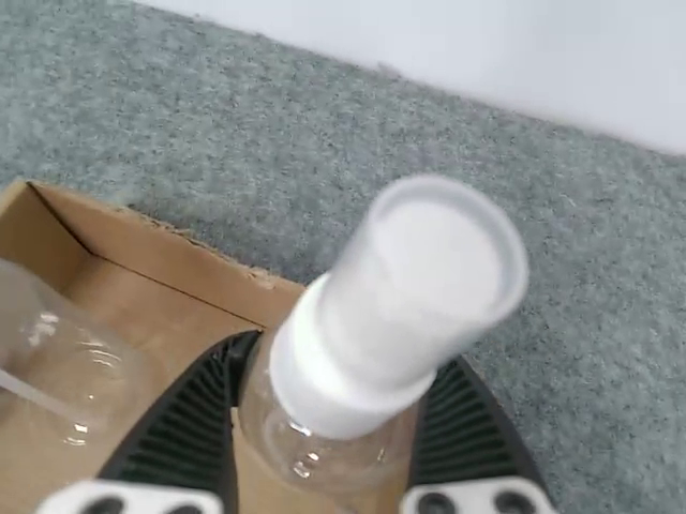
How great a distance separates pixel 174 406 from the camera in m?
0.09

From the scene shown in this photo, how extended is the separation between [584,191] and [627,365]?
0.410 ft

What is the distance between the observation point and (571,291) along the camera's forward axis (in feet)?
1.01

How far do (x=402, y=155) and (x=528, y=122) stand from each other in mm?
102

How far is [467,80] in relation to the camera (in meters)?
0.35

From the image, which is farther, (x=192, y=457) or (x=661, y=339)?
(x=661, y=339)

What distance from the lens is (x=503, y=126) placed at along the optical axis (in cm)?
35.8

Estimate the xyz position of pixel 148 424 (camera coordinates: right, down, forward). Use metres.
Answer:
(-0.037, 0.030, 0.088)

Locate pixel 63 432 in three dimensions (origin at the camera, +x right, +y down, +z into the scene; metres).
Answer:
(-0.133, 0.080, 0.223)

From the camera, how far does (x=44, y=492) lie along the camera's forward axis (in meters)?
0.21

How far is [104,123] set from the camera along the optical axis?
32.0 centimetres

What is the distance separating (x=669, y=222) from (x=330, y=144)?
245mm

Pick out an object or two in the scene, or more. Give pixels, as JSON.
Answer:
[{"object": "held bottle", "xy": [312, 451]}]

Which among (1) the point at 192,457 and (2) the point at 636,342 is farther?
(2) the point at 636,342

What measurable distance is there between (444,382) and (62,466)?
0.20 m

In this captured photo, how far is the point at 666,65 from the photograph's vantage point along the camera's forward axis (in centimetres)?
31.6

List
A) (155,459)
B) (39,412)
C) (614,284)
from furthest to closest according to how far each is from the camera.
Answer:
(614,284), (39,412), (155,459)

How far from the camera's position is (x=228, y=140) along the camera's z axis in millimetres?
329
